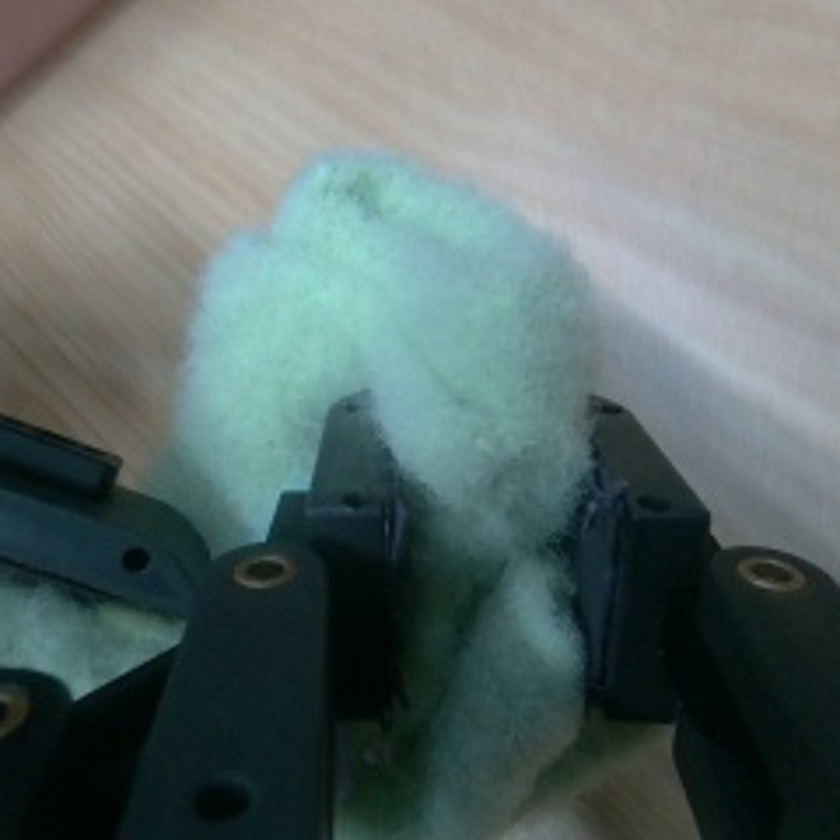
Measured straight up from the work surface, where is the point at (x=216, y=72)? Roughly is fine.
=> Its height is 0 cm.
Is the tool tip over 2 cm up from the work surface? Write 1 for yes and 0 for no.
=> 1
